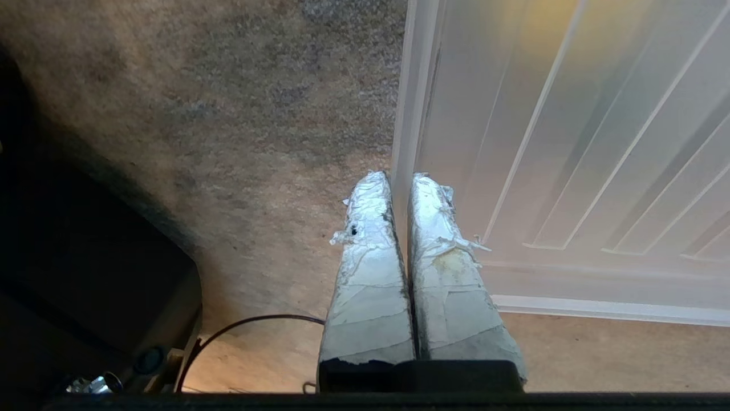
Measure how much further back the point at (582,366) is relative to the point at (76,276). Roughly is fine. -> Approximately 0.11 m.
What's the camera depth reading for the point at (368,53)? Roughly is fine. -> Approximately 0.23 m.
Depth estimate for the point at (547,36), please. Roughly is fine. -> Approximately 0.19 m.
